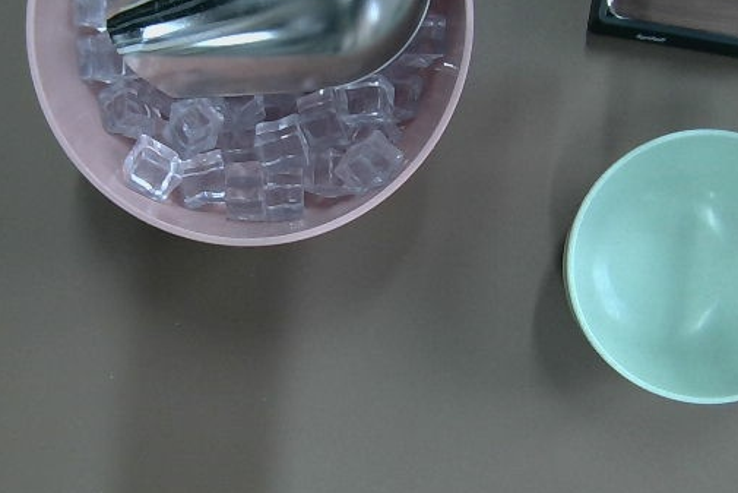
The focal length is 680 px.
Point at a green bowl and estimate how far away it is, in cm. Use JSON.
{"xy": [680, 246], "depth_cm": 38.3}
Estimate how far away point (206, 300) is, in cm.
39.9
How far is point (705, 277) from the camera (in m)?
0.381
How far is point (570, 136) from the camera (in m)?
0.395
